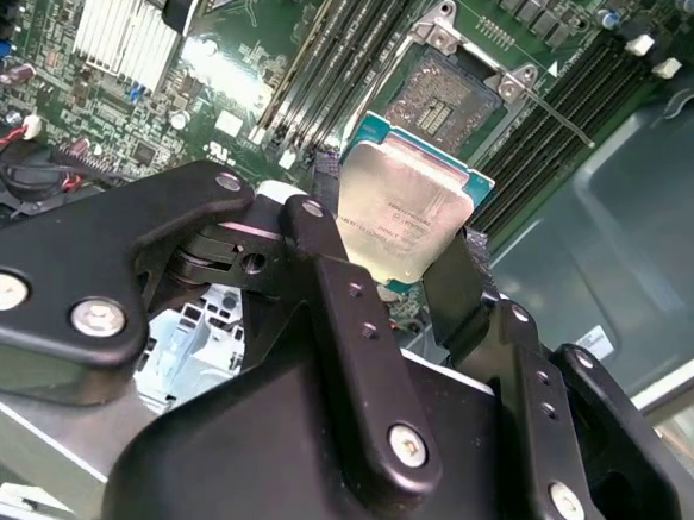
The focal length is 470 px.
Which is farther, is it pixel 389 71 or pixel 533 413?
pixel 389 71

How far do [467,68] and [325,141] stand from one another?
3.41 inches

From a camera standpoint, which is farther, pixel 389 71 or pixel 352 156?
pixel 389 71

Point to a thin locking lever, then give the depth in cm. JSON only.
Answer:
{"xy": [558, 114], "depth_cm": 25.7}

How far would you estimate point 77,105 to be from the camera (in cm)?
26.9

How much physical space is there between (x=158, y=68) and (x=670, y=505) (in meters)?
0.27

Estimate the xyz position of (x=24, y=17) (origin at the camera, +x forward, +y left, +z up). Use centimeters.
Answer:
(24.3, 16.8, 12.6)

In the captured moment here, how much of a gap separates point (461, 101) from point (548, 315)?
12.4 centimetres

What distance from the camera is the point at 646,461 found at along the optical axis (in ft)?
0.29

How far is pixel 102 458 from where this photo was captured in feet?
0.19

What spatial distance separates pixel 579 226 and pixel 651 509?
199mm

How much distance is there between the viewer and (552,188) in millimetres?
283

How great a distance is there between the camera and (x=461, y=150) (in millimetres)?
272

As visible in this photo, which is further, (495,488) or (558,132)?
(558,132)

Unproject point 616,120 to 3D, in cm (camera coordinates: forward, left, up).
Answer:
(25.7, -15.0, 7.8)

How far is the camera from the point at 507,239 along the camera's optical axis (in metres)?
0.30

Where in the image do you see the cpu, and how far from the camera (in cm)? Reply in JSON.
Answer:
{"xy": [406, 205], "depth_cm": 14.4}

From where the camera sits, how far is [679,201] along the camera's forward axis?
0.21 metres

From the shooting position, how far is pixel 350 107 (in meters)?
0.26
